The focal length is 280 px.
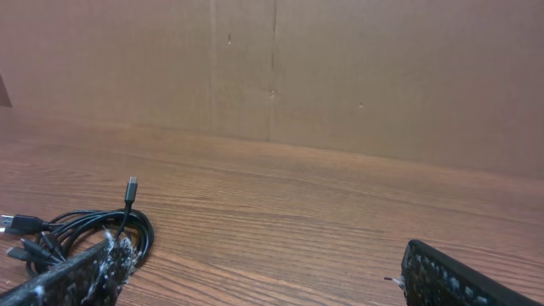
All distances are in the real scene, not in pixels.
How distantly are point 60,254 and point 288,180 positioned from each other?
1.113 feet

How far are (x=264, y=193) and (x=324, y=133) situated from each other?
0.236 metres

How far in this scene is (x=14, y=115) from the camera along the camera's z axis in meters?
0.781

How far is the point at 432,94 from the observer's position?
0.539 meters

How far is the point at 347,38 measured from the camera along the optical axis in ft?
1.769

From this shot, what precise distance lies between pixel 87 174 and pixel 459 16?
28.43 inches

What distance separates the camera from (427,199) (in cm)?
46.4

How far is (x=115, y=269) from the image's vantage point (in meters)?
0.085

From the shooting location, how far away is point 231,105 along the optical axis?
655 millimetres

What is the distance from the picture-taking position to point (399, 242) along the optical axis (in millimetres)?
368

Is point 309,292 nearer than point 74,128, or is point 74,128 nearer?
point 309,292

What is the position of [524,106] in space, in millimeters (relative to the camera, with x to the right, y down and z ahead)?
(475, -84, 508)

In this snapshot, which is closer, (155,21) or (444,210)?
(444,210)

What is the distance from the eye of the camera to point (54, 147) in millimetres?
597

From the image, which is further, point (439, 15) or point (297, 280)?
point (439, 15)

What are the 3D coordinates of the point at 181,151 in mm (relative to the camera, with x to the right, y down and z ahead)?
(-191, 0, 597)

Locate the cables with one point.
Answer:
(81, 229)

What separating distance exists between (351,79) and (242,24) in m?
0.255
